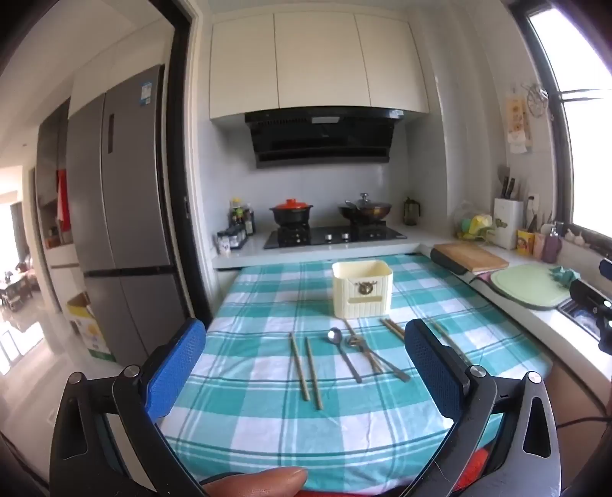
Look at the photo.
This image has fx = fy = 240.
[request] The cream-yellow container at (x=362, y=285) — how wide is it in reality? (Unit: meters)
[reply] roughly 0.162 m
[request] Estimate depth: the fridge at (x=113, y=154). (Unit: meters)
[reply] roughly 0.843 m
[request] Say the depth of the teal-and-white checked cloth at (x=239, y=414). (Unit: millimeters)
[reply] roughly 337 mm
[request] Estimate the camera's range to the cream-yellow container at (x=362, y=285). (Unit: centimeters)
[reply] roughly 59.9 cm
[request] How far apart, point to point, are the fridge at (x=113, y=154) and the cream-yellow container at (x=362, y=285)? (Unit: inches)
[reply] roughly 51.5 in
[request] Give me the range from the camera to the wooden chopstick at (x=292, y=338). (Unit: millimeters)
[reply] roughly 564 mm
